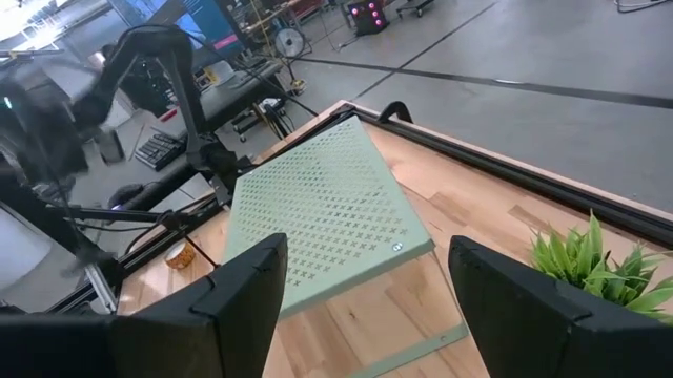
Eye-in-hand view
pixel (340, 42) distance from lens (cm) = 549
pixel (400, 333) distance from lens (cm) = 41
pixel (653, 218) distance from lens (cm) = 36
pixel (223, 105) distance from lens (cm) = 118
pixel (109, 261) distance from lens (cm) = 82
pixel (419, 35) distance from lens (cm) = 420
